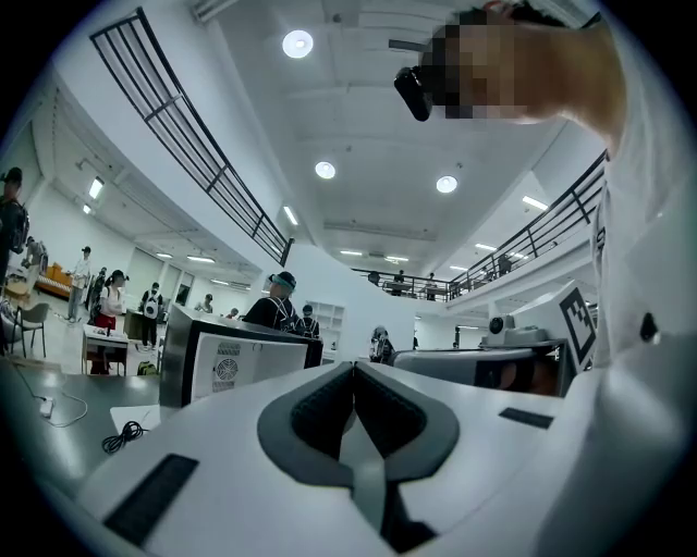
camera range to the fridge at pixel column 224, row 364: 0.5 meters
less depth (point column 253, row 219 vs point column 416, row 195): point column 253, row 219
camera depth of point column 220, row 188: 2.3 meters
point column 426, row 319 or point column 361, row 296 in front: point column 361, row 296
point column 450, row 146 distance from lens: 2.7 meters
